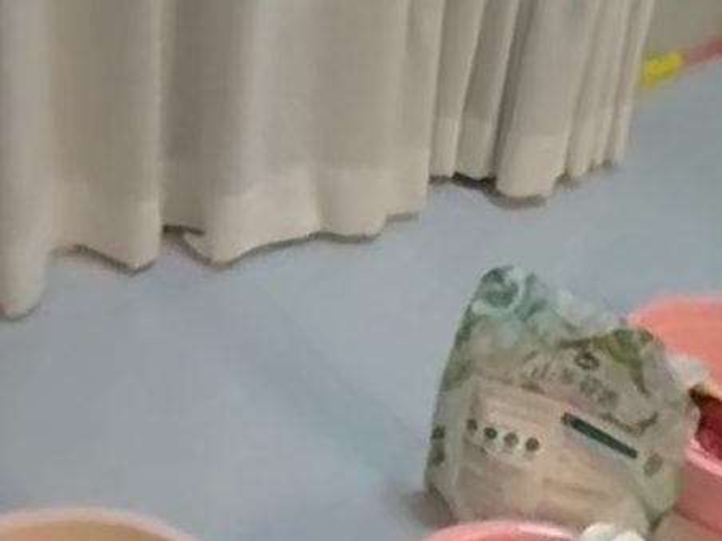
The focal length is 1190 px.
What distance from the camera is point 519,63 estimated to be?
5.096 ft

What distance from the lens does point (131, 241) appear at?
1.37 meters

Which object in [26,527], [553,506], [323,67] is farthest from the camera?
[323,67]

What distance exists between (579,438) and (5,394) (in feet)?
2.03

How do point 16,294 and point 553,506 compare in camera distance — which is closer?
point 553,506

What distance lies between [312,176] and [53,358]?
15.06 inches

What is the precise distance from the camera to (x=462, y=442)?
3.669 feet

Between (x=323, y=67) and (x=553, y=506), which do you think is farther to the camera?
(x=323, y=67)

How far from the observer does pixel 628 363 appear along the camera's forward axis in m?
1.02

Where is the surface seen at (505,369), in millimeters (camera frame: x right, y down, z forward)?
(127, 87, 1070)

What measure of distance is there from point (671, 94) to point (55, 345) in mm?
1634

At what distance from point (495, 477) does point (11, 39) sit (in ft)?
2.26

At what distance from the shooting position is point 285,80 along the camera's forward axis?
139.4 centimetres

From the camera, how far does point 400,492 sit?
4.073ft

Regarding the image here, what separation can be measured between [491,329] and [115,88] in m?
0.53

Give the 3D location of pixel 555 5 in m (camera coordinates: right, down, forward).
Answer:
(0.248, -0.341, 1.530)

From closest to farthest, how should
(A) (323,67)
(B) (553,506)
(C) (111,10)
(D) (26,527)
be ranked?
1. (D) (26,527)
2. (B) (553,506)
3. (C) (111,10)
4. (A) (323,67)

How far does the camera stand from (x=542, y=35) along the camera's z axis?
1544mm

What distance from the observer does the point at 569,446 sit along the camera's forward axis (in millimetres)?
1087

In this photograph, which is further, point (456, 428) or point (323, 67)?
point (323, 67)

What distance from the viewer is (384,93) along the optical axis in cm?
146.1

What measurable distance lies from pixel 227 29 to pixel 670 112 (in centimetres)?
142.8

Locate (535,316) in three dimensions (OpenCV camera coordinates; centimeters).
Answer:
(14.9, 3.9, 103.9)
